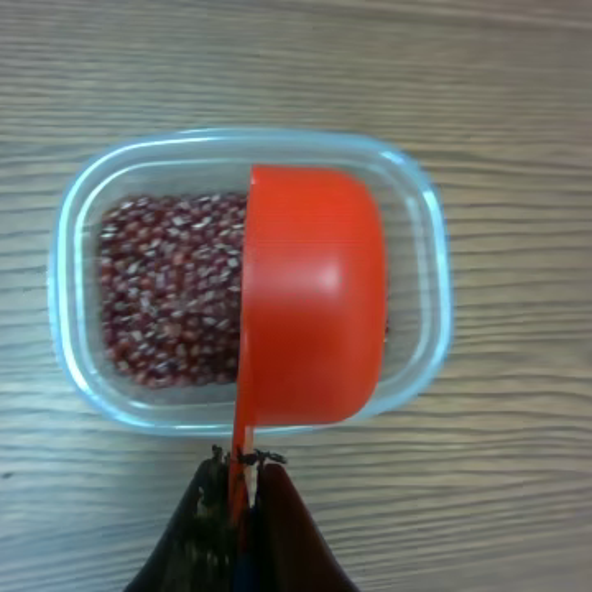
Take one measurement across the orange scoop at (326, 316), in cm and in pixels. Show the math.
Real span ≈ 2.8 cm
Endpoints: (241, 312), (383, 320)
Span in pixels = √((383 - 241)² + (320 - 312)²) = 142 px
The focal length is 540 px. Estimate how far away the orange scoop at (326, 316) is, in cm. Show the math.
Depth = focal length · real span / span in pixels = 540 · 2.8 / 142 = 10.6 cm
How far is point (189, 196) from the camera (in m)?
0.250
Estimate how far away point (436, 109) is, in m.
0.311
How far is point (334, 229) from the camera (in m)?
0.104
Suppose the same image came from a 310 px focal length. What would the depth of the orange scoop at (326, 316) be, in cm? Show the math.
Depth = focal length · real span / span in pixels = 310 · 2.8 / 142 = 6.1 cm
